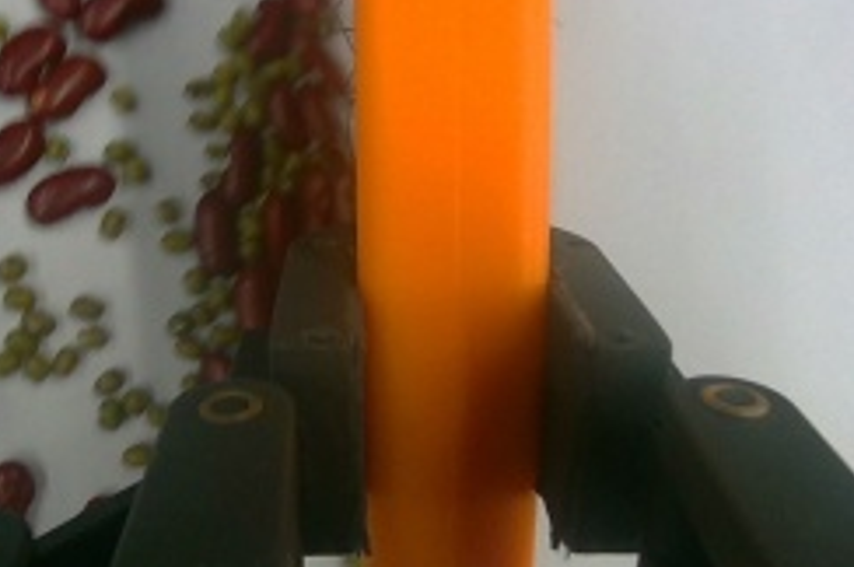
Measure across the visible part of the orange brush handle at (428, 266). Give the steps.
Actual span ≈ 1.8 cm
Edges: (358, 266), (547, 266)
Span in pixels = 547 - 358 = 189 px
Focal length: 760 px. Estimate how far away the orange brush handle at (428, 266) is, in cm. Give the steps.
Distance = focal length · actual span / span in pixels = 760 · 1.8 / 189 = 7.2 cm
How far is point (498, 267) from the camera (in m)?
0.07
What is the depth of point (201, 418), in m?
0.07
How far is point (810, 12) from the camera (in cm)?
20.2
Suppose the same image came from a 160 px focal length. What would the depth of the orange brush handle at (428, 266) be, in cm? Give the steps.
Distance = focal length · actual span / span in pixels = 160 · 1.8 / 189 = 1.5 cm
